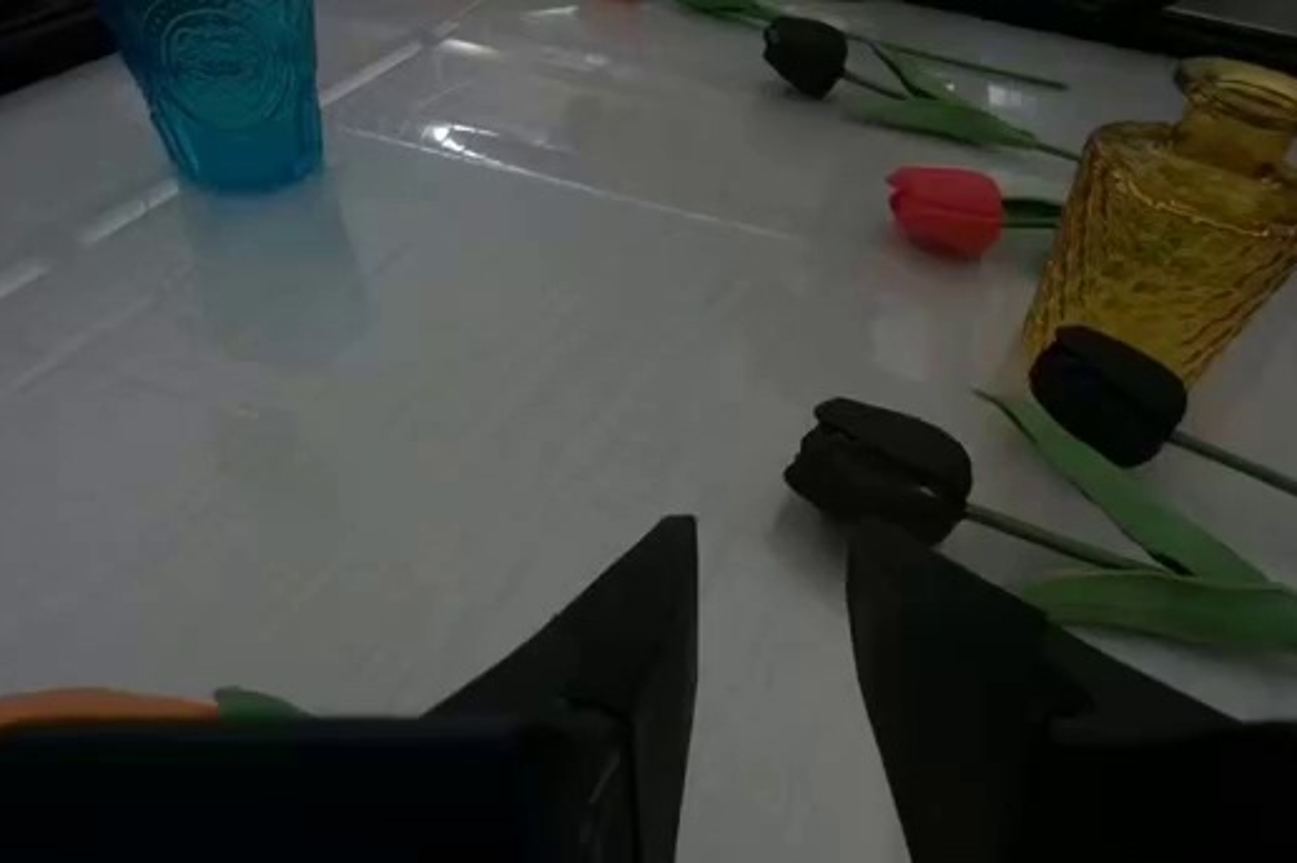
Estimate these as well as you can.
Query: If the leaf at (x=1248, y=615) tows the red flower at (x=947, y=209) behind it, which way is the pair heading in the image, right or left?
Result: Right
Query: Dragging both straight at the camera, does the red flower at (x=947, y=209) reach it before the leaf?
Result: No
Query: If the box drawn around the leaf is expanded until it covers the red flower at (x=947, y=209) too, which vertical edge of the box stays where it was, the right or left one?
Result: Right
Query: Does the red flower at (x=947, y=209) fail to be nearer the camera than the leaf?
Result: Yes
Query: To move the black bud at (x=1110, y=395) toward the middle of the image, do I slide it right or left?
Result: Left
